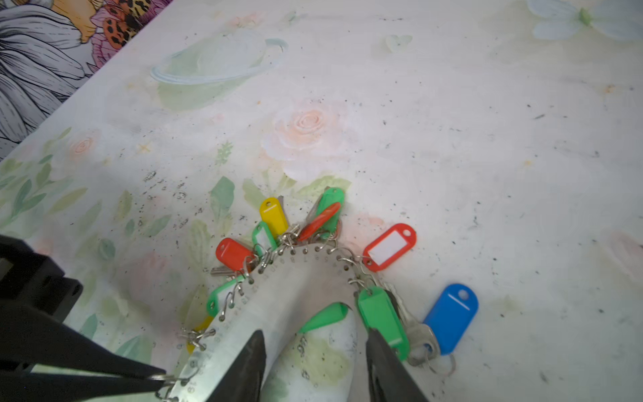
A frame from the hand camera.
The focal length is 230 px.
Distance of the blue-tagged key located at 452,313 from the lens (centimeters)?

15.4cm.

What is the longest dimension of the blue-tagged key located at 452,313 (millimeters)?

40mm.

